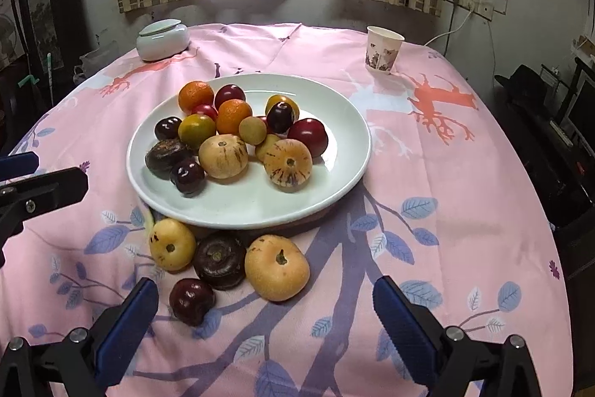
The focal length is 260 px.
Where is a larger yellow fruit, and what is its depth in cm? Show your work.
Location: (277, 268)
Endpoints: (254, 240), (297, 294)
Size in pixels = √((297 − 254)² + (294 − 240)²) = 69 px
Real size ≈ 4.7 cm
Distance = focal length × real size ÷ size in pixels = 260 × 4.7 ÷ 69 = 17.7 cm
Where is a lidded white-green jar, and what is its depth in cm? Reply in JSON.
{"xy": [163, 40], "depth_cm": 48.3}
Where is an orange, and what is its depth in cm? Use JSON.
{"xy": [196, 96], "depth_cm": 28.5}
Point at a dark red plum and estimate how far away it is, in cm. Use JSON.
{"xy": [191, 300], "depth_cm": 16.0}
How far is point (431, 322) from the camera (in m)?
0.07
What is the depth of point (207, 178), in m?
0.25
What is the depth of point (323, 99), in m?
0.30
